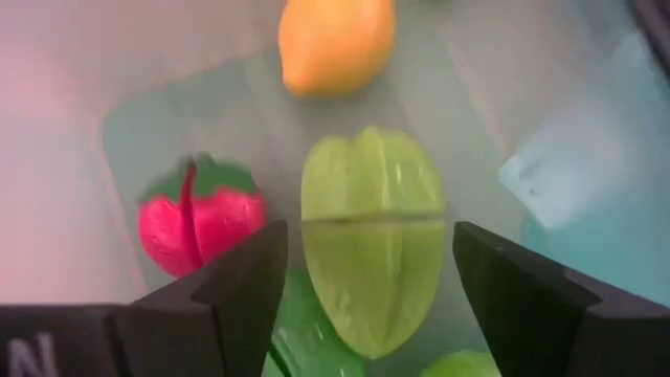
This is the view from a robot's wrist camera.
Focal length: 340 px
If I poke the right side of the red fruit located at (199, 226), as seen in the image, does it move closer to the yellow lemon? no
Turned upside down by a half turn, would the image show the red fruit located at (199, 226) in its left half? no
